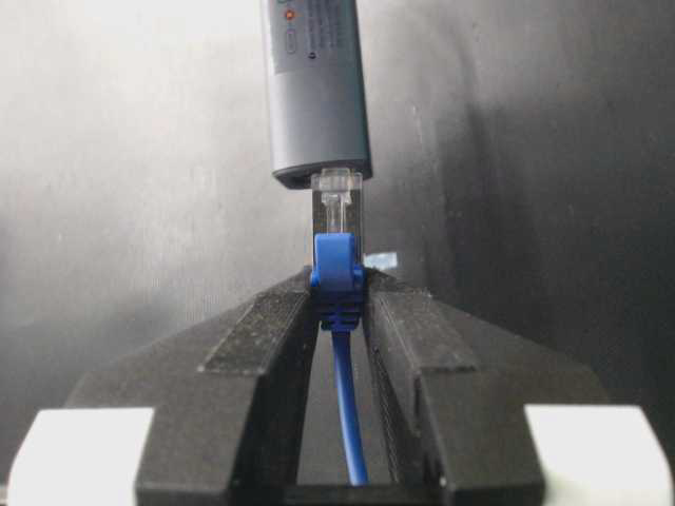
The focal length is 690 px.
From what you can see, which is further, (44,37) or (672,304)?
(44,37)

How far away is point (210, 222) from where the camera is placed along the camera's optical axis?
0.679 ft

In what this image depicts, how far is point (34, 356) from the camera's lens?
7.88 inches

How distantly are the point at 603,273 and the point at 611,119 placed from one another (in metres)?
0.045

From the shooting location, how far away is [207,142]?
0.705 ft

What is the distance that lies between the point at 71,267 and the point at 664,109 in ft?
0.579

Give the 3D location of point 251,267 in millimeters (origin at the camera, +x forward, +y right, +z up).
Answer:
(199, -24, -1)

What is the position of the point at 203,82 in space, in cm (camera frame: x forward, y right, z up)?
(22.0, -4.2, 5.8)

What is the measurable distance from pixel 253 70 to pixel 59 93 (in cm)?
6.7

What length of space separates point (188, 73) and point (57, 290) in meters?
0.080

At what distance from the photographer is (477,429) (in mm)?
73

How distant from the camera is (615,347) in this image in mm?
169

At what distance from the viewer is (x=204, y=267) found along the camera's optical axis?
0.202 meters

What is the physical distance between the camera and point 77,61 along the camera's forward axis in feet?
0.754

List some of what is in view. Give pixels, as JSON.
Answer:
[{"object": "LAN cable", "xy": [338, 272]}]

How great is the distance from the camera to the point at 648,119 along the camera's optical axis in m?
0.185
